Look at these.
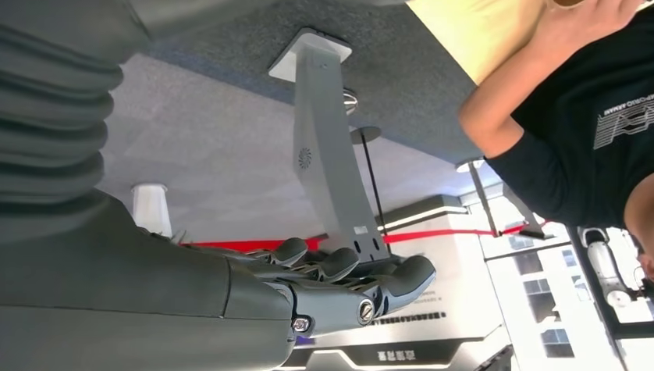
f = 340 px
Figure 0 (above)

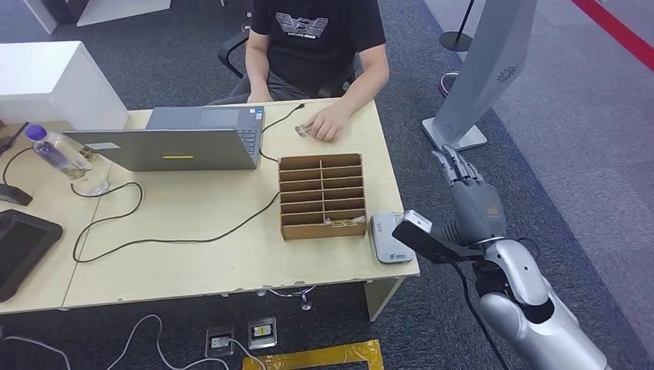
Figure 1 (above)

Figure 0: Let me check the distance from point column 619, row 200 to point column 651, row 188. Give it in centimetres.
5.7

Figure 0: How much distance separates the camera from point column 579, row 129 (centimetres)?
74.8

